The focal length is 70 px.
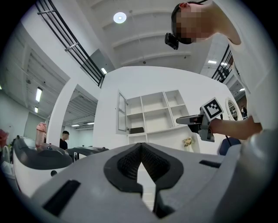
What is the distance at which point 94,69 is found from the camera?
2001 millimetres

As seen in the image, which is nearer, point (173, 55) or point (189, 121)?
point (189, 121)

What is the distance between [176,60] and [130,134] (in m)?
6.13

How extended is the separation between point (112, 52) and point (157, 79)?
12.589 ft

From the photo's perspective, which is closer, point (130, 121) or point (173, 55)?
point (130, 121)

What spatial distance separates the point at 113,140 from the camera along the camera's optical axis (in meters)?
1.21

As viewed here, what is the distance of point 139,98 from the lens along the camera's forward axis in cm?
122.7

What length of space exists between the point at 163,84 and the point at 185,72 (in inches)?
34.67

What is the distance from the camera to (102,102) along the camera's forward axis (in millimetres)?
1727

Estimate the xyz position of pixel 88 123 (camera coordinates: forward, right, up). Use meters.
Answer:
(4.016, -3.731, -0.932)

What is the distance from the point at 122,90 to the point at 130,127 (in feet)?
3.52

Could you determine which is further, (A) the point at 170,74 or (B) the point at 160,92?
(A) the point at 170,74

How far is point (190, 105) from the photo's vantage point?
112.1cm

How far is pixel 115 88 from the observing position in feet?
5.97

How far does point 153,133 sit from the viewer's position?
3.331 feet

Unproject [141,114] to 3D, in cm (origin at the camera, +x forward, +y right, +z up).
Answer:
(110.4, 2.8, -6.9)

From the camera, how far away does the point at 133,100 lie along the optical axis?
125.6cm
